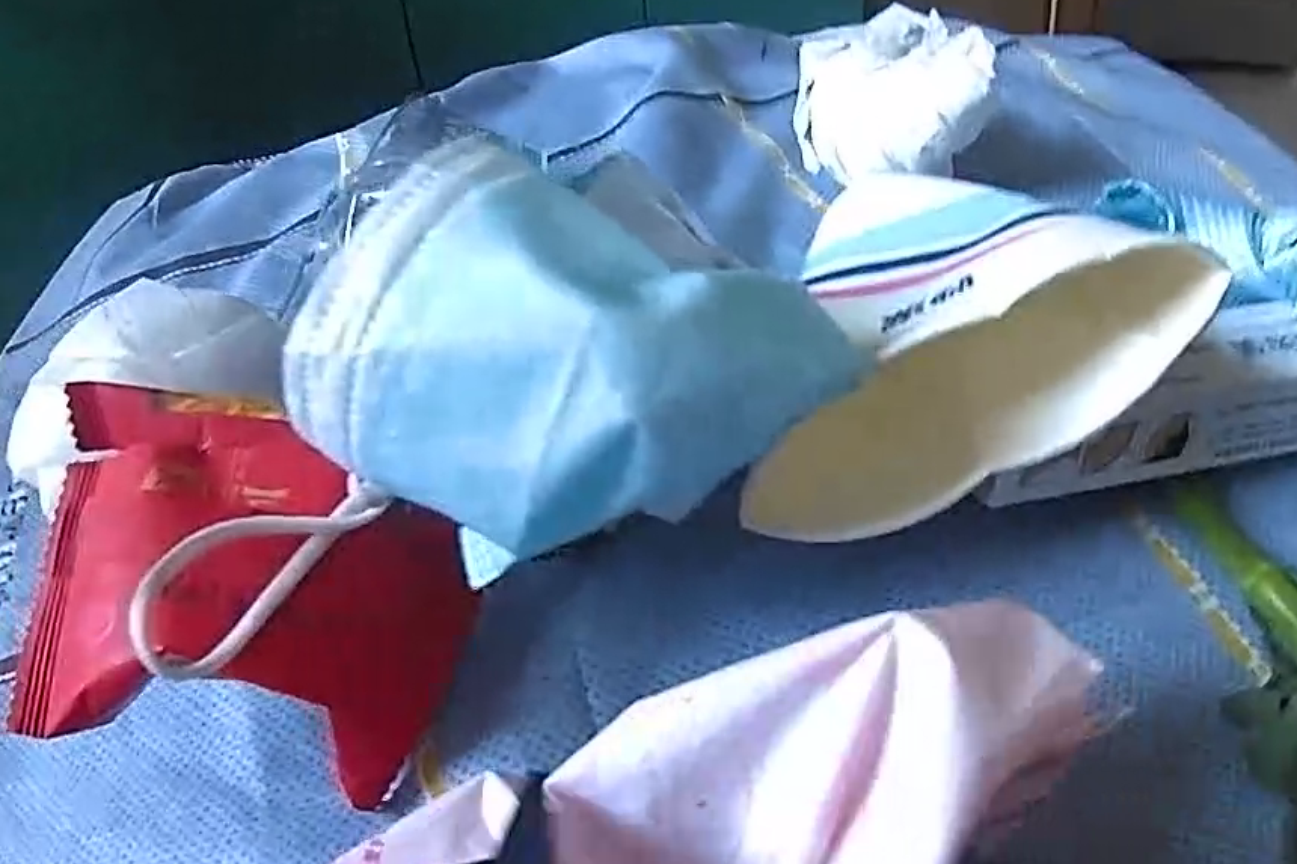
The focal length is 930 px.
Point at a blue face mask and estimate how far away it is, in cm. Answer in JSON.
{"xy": [493, 356], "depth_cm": 12.2}
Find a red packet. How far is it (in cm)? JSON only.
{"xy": [368, 641], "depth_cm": 15.3}
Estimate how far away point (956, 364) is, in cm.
16.0
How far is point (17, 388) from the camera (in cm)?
26.7
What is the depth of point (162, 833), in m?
0.164
